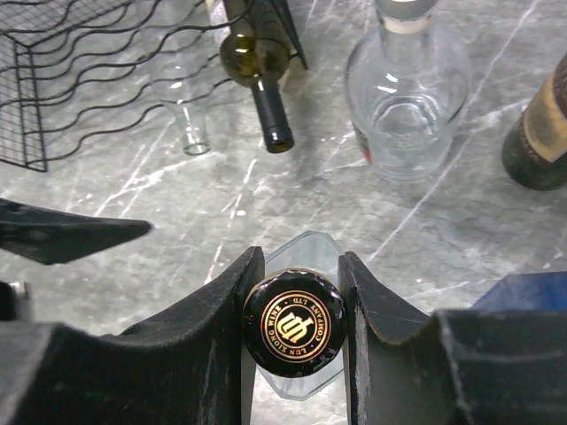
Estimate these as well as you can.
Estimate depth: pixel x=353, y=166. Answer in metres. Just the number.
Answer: 0.407
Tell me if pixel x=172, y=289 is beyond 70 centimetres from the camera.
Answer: no
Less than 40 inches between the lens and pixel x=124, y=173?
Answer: yes
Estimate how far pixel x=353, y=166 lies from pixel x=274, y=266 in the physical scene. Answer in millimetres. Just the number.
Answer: 135
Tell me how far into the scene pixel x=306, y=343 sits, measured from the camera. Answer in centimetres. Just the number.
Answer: 10.6
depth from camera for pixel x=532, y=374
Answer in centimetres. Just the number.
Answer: 2.9
